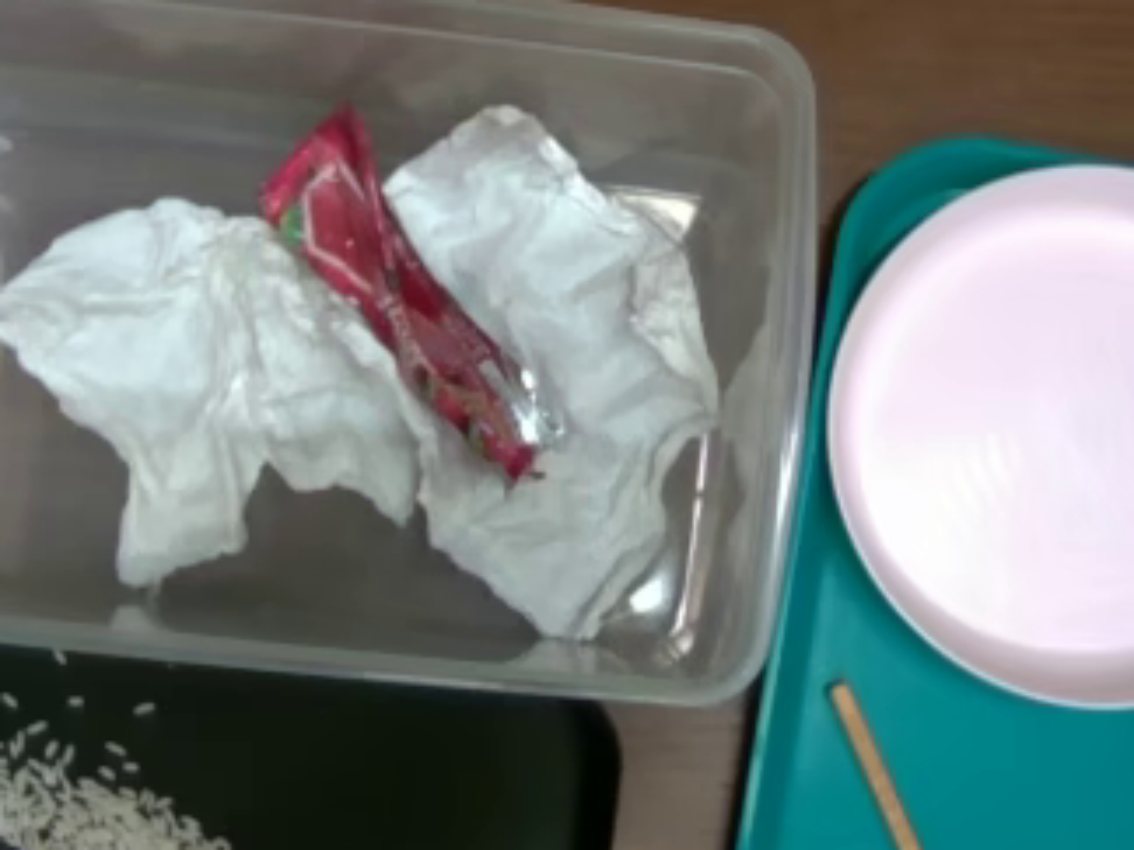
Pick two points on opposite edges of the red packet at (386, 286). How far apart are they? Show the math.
Real size ≈ 12.6 cm
Edges: (298, 147), (508, 478)
Size in pixels = √((508 - 298)² + (478 - 147)²) = 392 px
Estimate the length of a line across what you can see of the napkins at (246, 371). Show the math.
Real size ≈ 9.6 cm
Edges: (110, 443), (355, 314)
Size in pixels = √((355 - 110)² + (443 - 314)²) = 277 px
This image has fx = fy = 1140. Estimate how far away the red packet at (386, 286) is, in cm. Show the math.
Depth = focal length · real size / size in pixels = 1140 · 12.6 / 392 = 36.6 cm
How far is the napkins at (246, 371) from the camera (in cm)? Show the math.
Depth = focal length · real size / size in pixels = 1140 · 9.6 / 277 = 39.5 cm
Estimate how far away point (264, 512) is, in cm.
39.7
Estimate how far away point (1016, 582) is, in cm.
40.1
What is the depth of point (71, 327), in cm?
38.1
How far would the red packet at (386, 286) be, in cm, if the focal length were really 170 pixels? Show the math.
Depth = focal length · real size / size in pixels = 170 · 12.6 / 392 = 5.5 cm
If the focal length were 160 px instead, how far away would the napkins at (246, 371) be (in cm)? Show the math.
Depth = focal length · real size / size in pixels = 160 · 9.6 / 277 = 5.5 cm
